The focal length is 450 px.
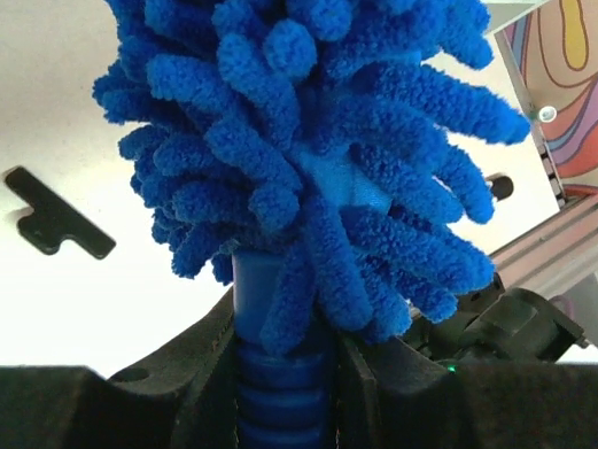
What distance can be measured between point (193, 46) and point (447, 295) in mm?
71

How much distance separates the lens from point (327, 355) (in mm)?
96

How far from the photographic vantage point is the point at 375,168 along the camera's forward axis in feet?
0.290

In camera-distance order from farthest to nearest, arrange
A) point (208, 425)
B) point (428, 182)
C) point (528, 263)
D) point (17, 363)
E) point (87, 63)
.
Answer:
point (528, 263), point (87, 63), point (17, 363), point (428, 182), point (208, 425)

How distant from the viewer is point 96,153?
1.296 ft

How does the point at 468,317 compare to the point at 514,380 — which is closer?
the point at 514,380

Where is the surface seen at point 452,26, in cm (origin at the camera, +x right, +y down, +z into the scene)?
(2.8, -3.6, 8.4)

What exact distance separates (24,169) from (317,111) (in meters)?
0.367

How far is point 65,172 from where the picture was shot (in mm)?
385

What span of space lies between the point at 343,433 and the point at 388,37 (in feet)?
0.261

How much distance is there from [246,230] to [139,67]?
39mm

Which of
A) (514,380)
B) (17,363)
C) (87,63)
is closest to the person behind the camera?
(514,380)

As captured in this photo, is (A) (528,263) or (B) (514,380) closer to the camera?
(B) (514,380)

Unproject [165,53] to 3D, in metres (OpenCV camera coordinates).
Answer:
(-0.027, -0.034, 0.090)

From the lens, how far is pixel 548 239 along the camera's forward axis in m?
0.577

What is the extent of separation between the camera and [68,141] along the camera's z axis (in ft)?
1.271

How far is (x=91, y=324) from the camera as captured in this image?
15.10 inches

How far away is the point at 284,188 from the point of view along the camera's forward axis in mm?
86

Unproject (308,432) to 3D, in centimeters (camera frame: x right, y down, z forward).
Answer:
(0.2, 4.4, 9.4)

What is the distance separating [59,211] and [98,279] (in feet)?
0.216

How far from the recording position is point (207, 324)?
4.07 inches

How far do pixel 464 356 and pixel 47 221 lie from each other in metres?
0.388

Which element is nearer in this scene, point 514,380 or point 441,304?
point 514,380
